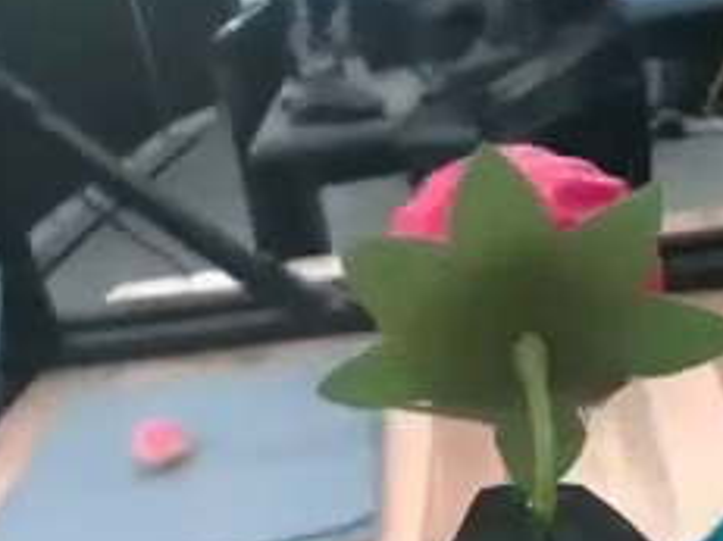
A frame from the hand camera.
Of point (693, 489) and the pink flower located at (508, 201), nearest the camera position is the pink flower located at (508, 201).
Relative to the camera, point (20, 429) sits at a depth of 72 centimetres.
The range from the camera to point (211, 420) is 67 centimetres.
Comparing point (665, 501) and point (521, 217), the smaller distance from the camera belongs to point (521, 217).
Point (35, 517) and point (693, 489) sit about 37 centimetres from each other.
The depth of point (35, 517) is 59 centimetres.
